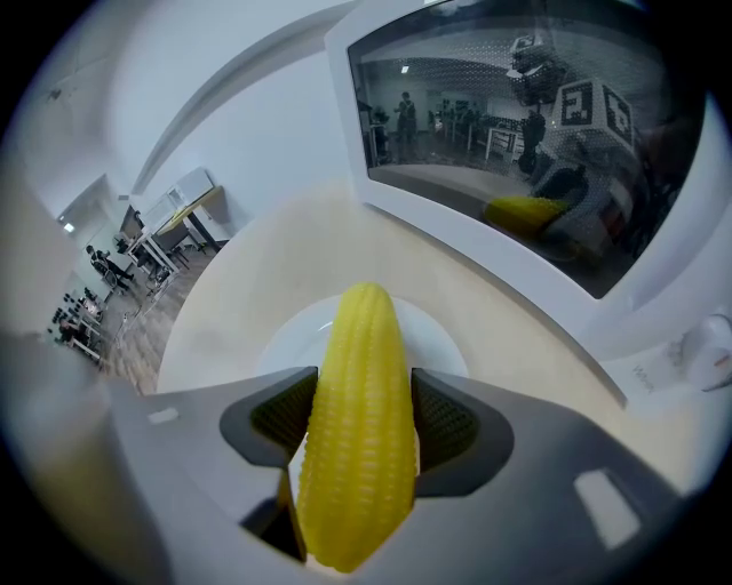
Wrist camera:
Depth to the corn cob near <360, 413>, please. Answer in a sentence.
From where the picture was taken, the corn cob near <360, 413> is about 7.6 cm away.
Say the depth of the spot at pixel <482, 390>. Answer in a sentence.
The distance from the camera to the spot at pixel <482, 390> is 6.7 cm.
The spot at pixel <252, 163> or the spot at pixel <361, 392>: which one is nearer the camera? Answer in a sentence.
In the depth comparison of the spot at pixel <252, 163> and the spot at pixel <361, 392>, the closer one is the spot at pixel <361, 392>.
